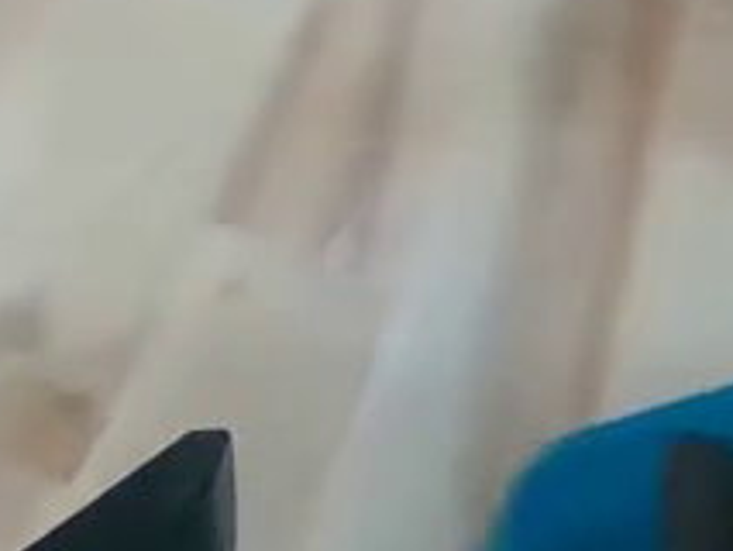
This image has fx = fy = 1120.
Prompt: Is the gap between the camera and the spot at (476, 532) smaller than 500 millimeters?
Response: yes

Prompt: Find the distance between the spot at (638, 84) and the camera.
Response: 276 millimeters

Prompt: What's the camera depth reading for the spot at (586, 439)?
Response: 147 millimeters

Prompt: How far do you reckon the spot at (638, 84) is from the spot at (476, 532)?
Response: 125 millimeters

